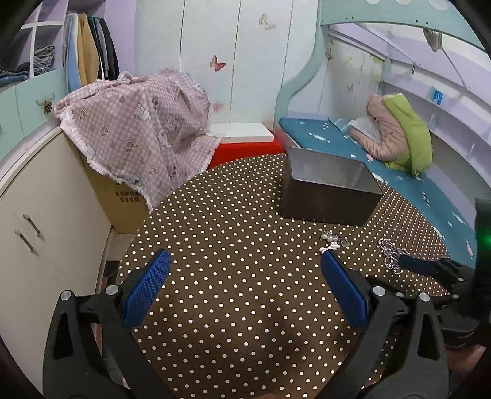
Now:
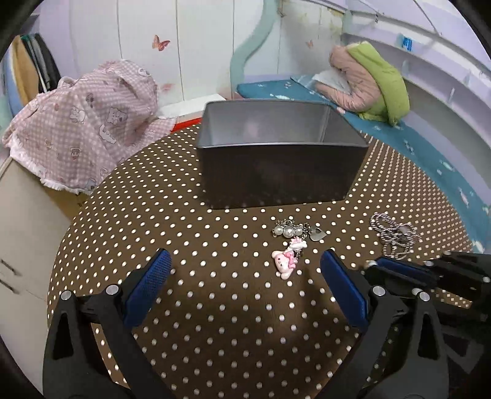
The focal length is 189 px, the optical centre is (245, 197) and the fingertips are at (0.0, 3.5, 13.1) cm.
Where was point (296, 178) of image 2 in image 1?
[333, 207]
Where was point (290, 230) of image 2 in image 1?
[331, 237]
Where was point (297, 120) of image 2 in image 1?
[339, 169]
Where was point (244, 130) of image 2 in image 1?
[303, 170]
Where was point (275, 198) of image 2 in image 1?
[322, 217]
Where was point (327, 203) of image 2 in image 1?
[352, 227]
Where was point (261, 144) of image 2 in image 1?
[318, 182]
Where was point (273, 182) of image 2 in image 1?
[318, 206]
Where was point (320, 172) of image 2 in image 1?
[351, 206]
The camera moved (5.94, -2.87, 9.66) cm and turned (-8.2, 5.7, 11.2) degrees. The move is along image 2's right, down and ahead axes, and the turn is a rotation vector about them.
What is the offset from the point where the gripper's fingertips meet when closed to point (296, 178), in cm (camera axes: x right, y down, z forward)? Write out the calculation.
In image 1: (333, 207)
Lens distortion: too large to triangulate
Estimated depth ≈ 15.2 cm
Right of the camera = (x - centre x) · depth / focal length = (296 - 245) · 15.2 / 189 = 4.1 cm
Down from the camera = (y - centre y) · depth / focal length = (178 - 197) · 15.2 / 189 = -1.5 cm
From the fingertips = (right, down, depth) - fingertips = (4.1, -1.5, 15.2) - (0.0, 3.5, 13.1) = (4.1, -5.0, 2.1) cm
Would closing now pinch that exact spot? no
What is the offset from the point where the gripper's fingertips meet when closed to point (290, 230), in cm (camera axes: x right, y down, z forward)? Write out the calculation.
In image 1: (331, 237)
Lens distortion: small
With the camera's turn undone = (331, 237) rotated by (8.2, -5.7, -11.2) degrees = (311, 194)
Parallax in y = 194 - 230 = -36 px
Pixels from centre = 194 - 197 = -3 px
Depth = (focal length · move down - pixels from centre · move ahead) / parallax = (189 · (-2.87) - (-3) · 9.66) / (-36) = (-542.43 - (-28.98)) / (-36) = -513.45 / (-36) = 14.3 cm
Right of the camera ≈ 3.5 cm
Down from the camera ≈ 2.6 cm
From the fingertips = (right, down, depth) - fingertips = (3.5, 2.6, 14.3) - (0.0, 3.5, 13.1) = (3.5, -0.9, 1.2) cm
Would closing now pinch that exact spot? maybe
